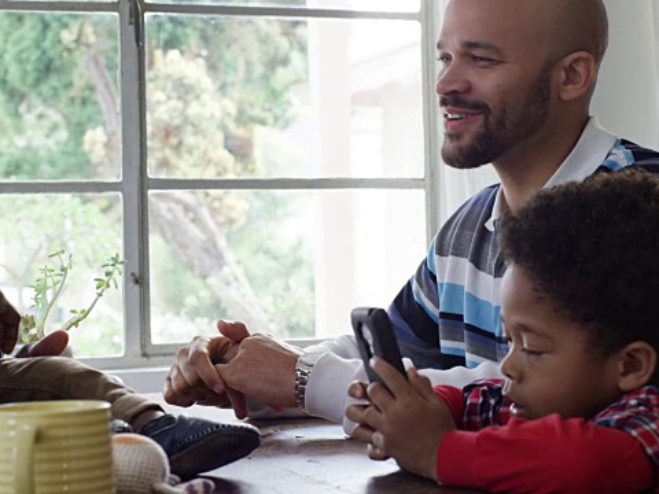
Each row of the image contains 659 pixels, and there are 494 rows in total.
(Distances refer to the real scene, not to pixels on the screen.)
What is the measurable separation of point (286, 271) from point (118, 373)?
50 cm

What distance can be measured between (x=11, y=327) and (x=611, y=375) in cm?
67

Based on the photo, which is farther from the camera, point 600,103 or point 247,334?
point 600,103

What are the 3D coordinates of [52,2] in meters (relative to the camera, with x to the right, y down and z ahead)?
(-0.63, -0.56, 2.69)

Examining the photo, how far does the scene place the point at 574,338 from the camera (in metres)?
1.07

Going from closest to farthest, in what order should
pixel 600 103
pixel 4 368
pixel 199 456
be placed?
pixel 199 456
pixel 4 368
pixel 600 103

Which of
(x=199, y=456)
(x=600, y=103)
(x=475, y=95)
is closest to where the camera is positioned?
(x=199, y=456)

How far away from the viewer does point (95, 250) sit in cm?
269

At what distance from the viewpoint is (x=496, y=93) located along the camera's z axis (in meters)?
1.81

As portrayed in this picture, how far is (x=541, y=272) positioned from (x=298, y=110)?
181cm

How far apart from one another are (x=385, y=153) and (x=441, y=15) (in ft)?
1.26

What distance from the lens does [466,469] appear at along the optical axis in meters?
1.00

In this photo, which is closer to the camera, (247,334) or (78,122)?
(247,334)

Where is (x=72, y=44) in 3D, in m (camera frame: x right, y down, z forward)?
(-0.59, -0.47, 2.71)

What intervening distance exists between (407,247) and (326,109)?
40cm

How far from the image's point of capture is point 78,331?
2.69m

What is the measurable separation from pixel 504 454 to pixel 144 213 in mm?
1836

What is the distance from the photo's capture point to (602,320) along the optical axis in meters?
1.06

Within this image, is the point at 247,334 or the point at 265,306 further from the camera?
the point at 265,306

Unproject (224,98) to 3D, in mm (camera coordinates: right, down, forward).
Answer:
(-249, -353, 2788)

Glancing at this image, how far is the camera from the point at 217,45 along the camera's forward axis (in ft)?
9.17

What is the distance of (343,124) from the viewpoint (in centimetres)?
287

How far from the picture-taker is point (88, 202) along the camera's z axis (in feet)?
8.84
